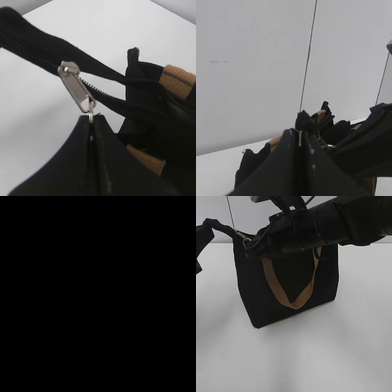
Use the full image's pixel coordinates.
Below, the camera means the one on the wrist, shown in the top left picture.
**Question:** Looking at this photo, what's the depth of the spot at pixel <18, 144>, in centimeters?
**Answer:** approx. 33.3 cm

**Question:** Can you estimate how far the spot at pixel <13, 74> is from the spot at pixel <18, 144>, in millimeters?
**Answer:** approx. 161 mm

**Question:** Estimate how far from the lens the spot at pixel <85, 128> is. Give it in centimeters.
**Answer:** approx. 9.9 cm

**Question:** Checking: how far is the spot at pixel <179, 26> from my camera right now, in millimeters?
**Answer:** approx. 430 mm

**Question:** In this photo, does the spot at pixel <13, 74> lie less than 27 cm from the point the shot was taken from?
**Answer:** nope

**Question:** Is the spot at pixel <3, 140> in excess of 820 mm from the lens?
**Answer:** nope

